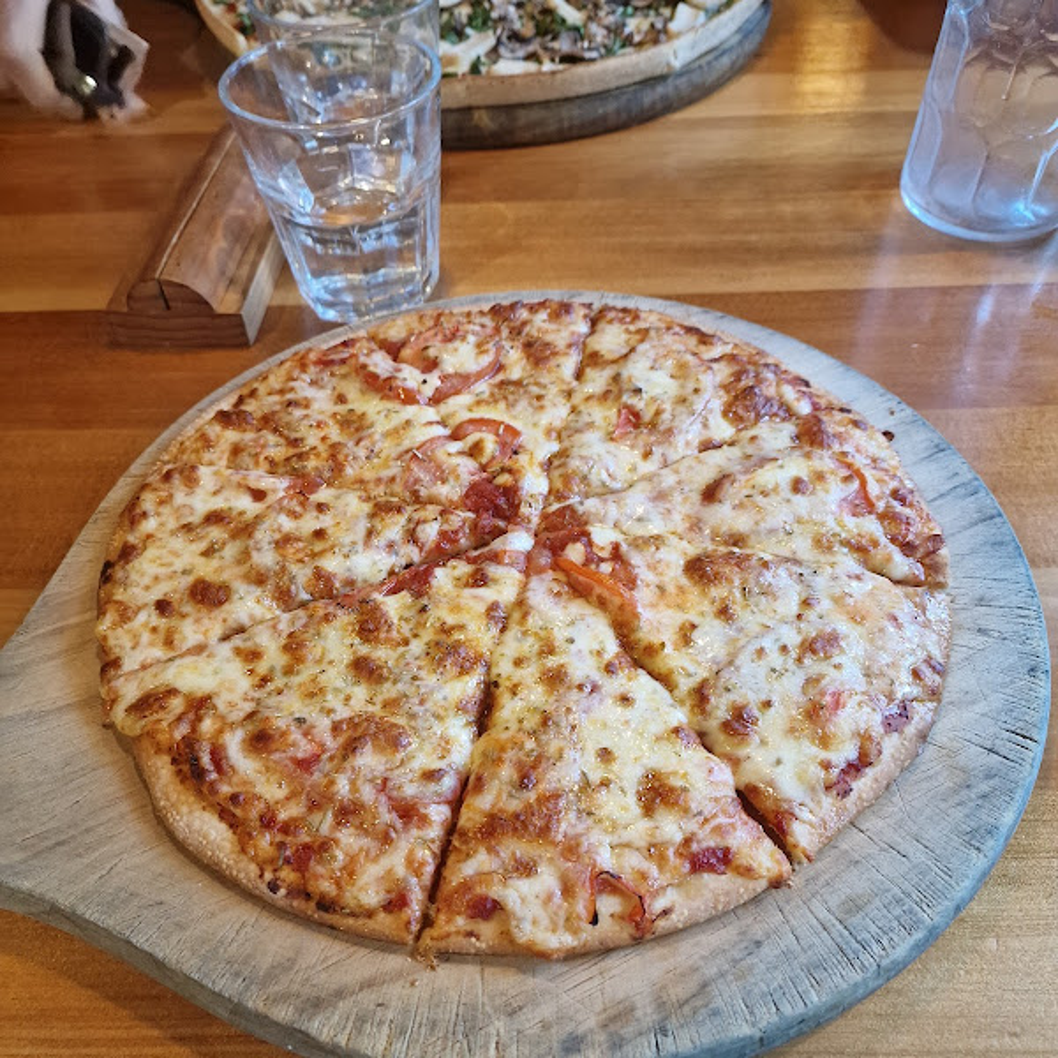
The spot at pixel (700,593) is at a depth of 17.4 in.
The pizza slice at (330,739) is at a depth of 16.4 in.
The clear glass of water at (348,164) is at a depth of 23.1 in.
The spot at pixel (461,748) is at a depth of 16.4 in.
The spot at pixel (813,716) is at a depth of 16.1 in.
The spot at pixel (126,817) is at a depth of 16.3 in.
